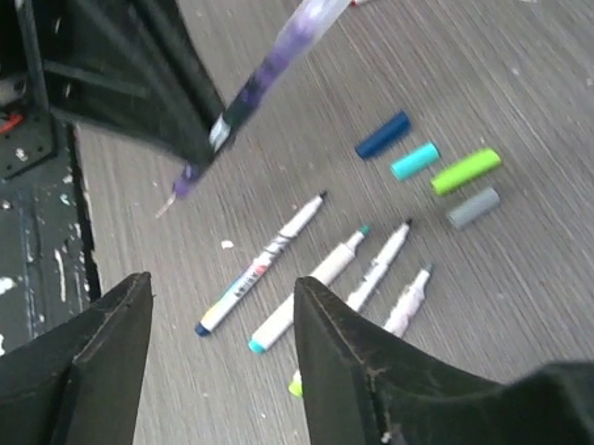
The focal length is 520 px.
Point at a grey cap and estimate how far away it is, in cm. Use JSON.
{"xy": [476, 206], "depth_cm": 31.6}
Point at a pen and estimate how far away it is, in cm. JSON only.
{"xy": [293, 228], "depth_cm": 36.2}
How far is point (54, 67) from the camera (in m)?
0.214
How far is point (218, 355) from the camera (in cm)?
35.9
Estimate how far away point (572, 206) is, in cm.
29.8
